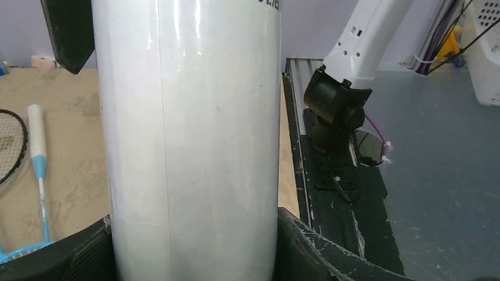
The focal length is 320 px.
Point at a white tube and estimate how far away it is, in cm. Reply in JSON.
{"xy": [189, 34], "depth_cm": 8.0}
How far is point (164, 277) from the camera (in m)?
0.093
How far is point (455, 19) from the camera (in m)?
0.653
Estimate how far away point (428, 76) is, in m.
0.707
